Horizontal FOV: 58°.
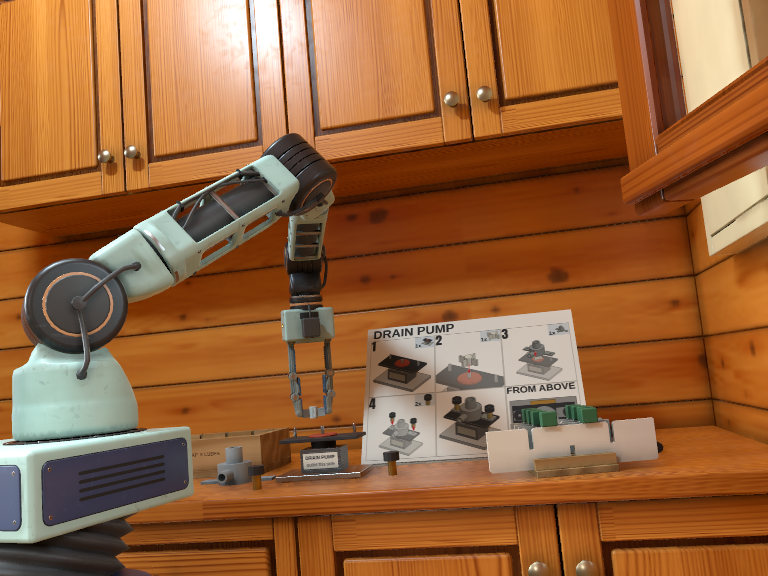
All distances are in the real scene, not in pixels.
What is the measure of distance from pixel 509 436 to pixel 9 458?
2.186ft

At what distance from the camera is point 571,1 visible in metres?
1.36

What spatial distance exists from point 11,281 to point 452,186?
1.22 meters

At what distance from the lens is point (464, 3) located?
4.609 ft

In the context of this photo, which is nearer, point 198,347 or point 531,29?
point 531,29

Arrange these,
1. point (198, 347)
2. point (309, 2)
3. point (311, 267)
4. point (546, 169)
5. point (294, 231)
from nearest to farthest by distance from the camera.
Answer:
point (294, 231) < point (311, 267) < point (309, 2) < point (546, 169) < point (198, 347)

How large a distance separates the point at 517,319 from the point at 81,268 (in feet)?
2.91

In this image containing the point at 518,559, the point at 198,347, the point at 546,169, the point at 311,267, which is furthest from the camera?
the point at 198,347

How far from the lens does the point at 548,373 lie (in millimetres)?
1328

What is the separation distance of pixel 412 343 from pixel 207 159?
58.6 cm

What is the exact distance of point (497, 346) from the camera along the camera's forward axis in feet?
4.55

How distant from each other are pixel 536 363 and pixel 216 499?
64.0cm

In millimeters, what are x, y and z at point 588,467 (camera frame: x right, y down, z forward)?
(296, 260, 1010)

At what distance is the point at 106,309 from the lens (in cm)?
77.6

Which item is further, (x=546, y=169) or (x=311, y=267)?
(x=546, y=169)

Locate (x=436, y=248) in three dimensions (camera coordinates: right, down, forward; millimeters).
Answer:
(125, -94, 1662)

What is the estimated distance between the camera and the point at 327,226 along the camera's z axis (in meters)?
1.73

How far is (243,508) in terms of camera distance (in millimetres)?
1068

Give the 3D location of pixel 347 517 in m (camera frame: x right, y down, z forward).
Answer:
(-0.055, 0.347, 1.054)

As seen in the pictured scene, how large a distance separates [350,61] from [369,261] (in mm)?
476

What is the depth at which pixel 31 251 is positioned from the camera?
1.90 meters

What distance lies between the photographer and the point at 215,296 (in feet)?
5.80

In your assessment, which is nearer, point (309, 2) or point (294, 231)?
point (294, 231)
